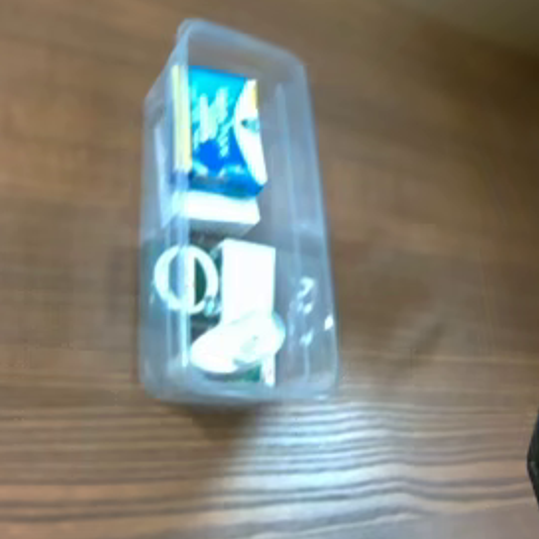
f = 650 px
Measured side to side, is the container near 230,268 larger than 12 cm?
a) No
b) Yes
b) Yes

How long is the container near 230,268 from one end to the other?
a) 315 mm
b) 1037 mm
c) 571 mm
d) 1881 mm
a) 315 mm

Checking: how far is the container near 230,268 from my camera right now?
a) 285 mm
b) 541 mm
b) 541 mm

